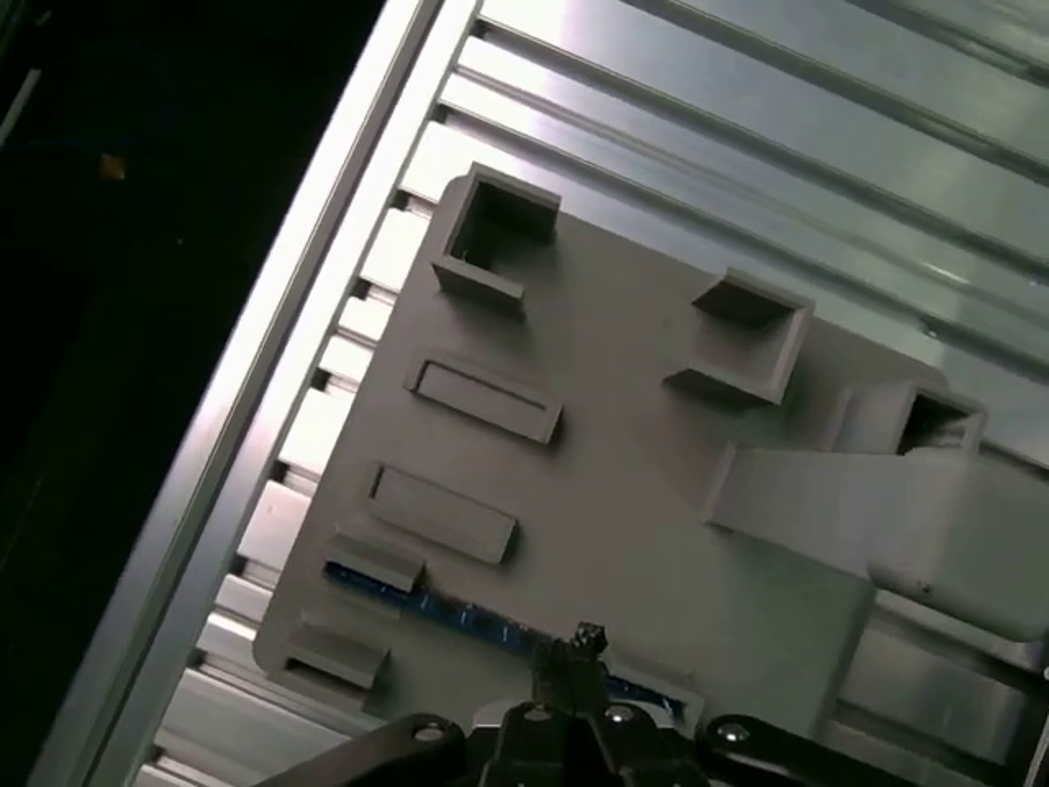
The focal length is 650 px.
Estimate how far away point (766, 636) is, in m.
0.25
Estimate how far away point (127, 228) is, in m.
1.05
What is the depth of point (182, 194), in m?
1.05
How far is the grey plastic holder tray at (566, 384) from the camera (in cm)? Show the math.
Physical size ~ 21.7 cm
Opposite edges: (351, 411), (864, 622)
Size in the image = sqrt((864 - 351)**2 + (622 - 411)**2) = 555 px
Distance from the camera = focal length * physical size / size in the image = 650 * 21.7 / 555 = 25.4 cm
